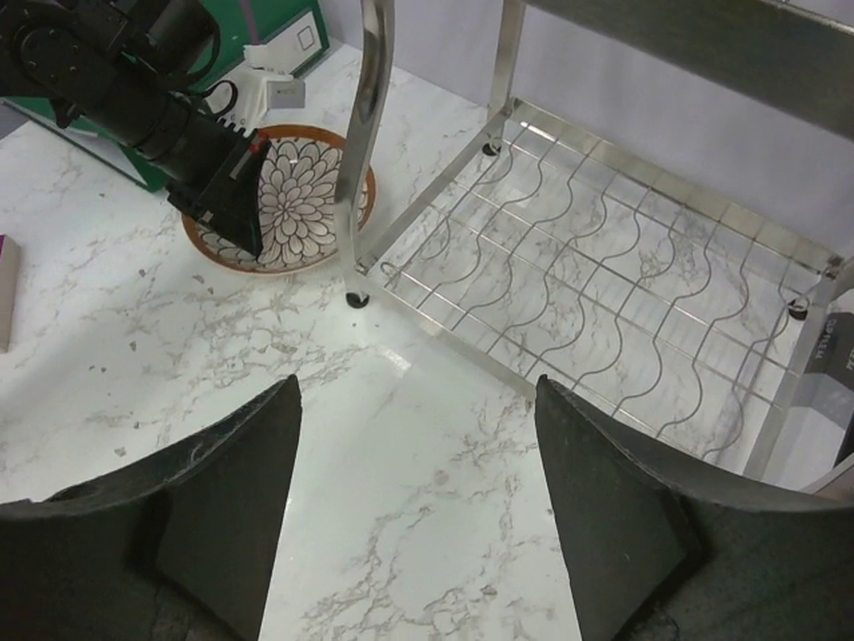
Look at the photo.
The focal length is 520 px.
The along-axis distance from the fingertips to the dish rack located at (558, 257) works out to 0.334 m.
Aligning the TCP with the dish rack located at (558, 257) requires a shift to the right.
